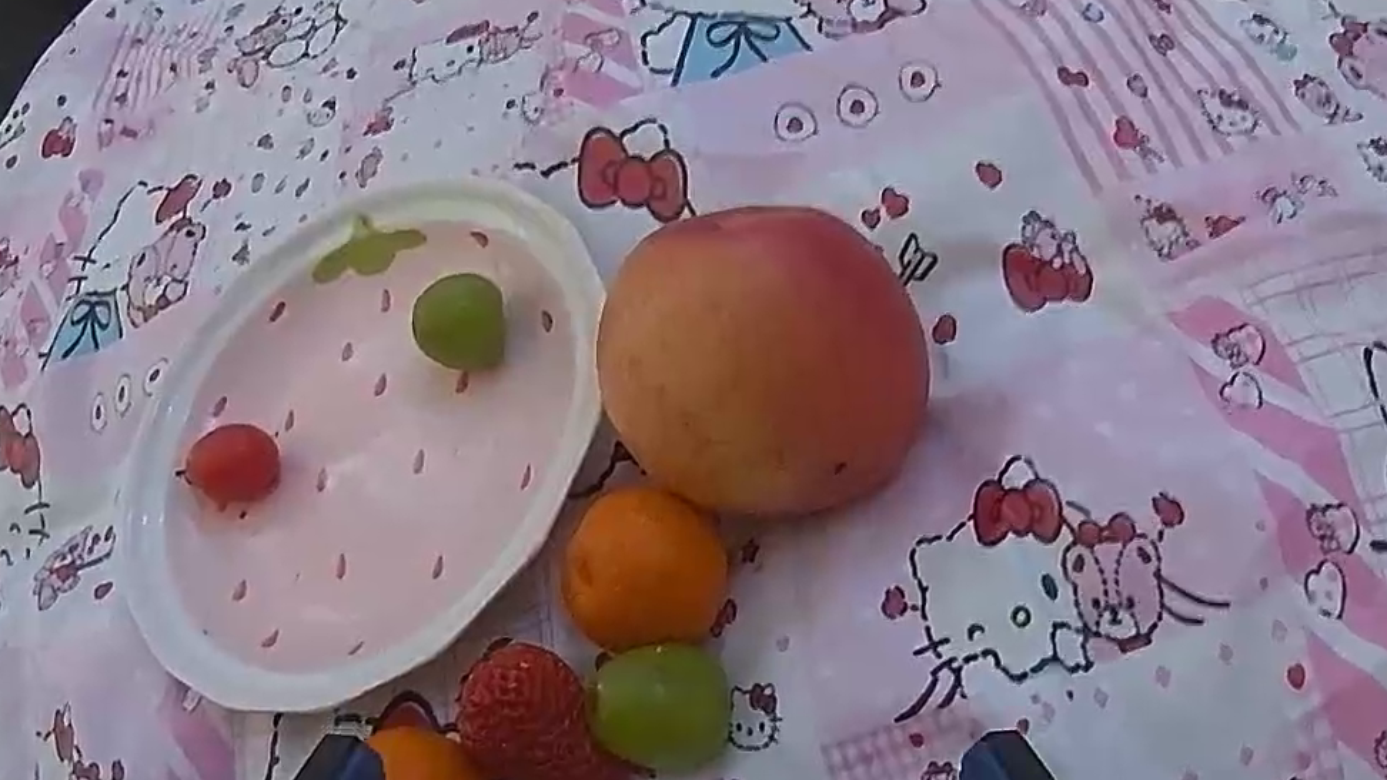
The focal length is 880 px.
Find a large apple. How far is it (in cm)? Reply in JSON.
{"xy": [758, 340], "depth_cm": 18.4}
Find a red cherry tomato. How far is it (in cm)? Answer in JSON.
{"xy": [234, 462], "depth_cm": 28.5}
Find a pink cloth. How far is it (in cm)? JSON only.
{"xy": [1360, 224], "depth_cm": 18.1}
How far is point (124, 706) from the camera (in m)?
0.26
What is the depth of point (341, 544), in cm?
28.0
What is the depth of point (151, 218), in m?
0.40
